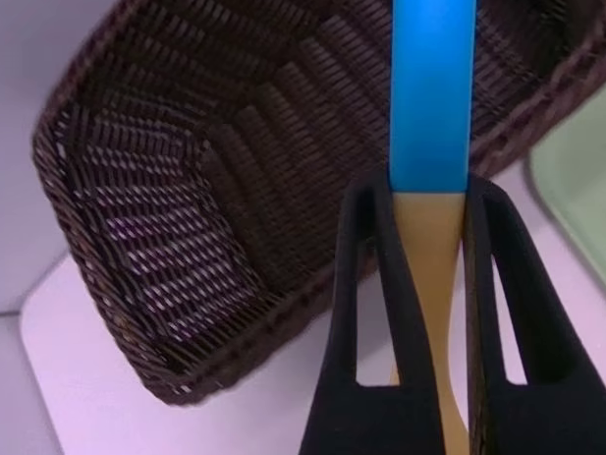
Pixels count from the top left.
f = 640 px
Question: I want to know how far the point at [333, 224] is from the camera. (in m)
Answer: It's 0.38 metres away.

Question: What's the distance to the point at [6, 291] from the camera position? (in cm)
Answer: I'd estimate 55 centimetres.

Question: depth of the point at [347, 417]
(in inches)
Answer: Depth: 3 inches.

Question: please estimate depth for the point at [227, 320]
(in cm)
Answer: About 37 centimetres from the camera.

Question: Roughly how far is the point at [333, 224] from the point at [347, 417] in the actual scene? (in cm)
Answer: ~30 centimetres

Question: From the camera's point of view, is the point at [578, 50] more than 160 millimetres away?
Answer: yes

